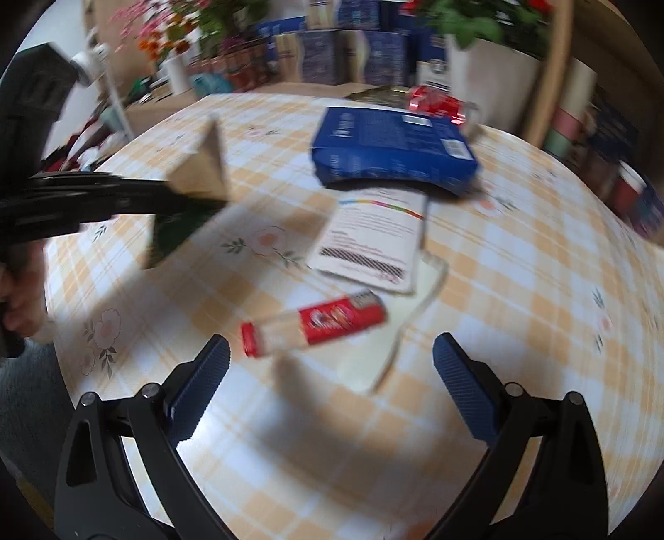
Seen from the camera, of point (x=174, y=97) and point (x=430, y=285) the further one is point (x=174, y=97).
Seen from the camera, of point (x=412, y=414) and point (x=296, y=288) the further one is point (x=296, y=288).
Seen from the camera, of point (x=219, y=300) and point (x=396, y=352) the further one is point (x=219, y=300).
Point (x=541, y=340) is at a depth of 5 inches.
